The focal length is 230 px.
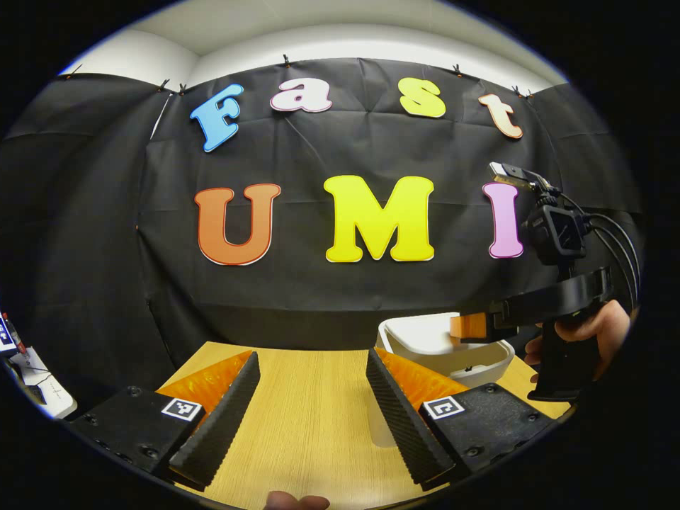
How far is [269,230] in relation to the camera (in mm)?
657

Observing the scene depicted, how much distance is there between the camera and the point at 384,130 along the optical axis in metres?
0.638

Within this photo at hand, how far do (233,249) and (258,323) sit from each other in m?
0.289

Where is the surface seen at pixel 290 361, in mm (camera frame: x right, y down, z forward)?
(-145, 374, 616)

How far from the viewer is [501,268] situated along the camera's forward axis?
68.9 cm

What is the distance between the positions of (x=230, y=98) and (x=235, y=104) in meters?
0.051

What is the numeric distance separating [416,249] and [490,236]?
29.7 centimetres

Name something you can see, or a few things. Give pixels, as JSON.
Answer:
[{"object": "white bin", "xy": [489, 368]}]

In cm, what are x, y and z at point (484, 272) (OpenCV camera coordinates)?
(51.7, 6.6, 68.5)

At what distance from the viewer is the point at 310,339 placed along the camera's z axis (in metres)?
0.702

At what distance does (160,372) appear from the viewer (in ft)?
1.890

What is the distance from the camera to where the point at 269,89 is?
59.9cm

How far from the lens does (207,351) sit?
23.54 inches

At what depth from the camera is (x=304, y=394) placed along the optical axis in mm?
465

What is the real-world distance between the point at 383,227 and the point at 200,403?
65.4 cm
